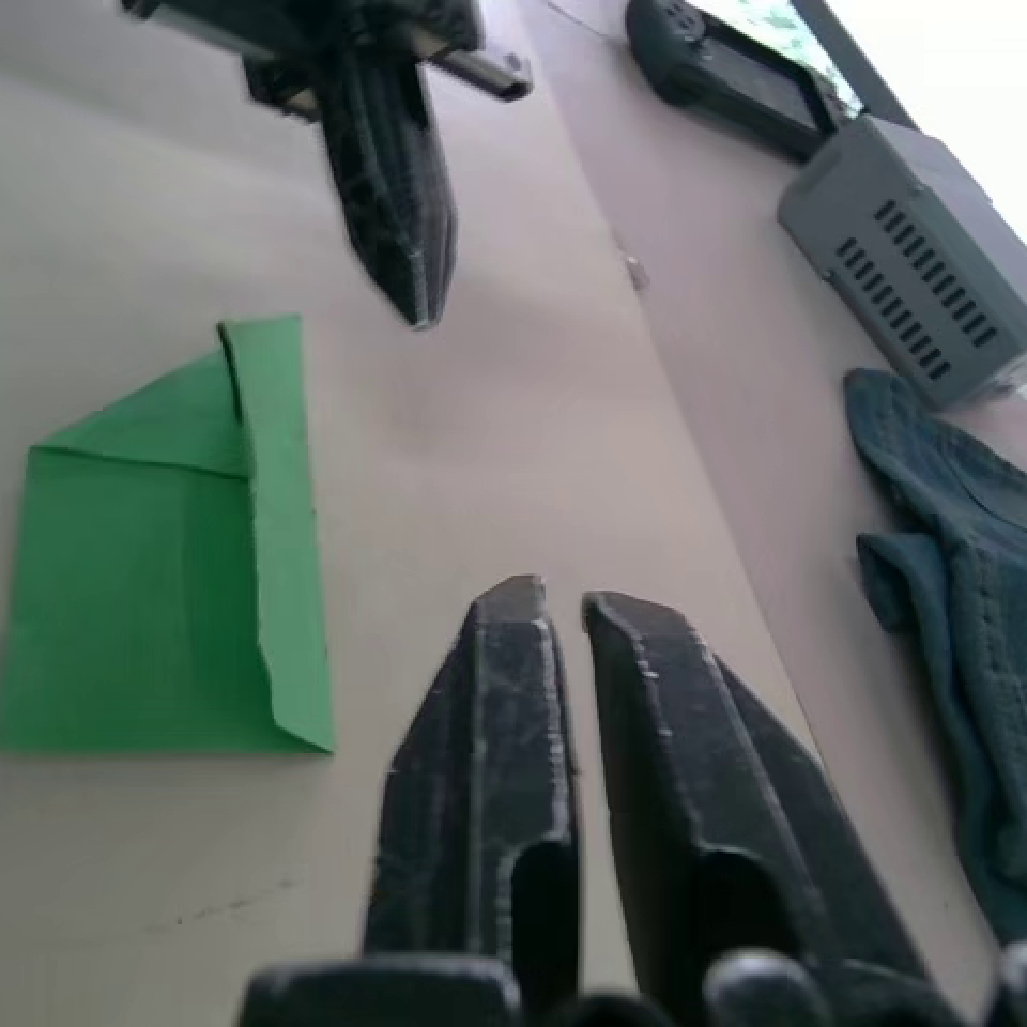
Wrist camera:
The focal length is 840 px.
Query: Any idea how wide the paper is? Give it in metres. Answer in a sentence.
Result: The breadth of the paper is about 0.070 meters.
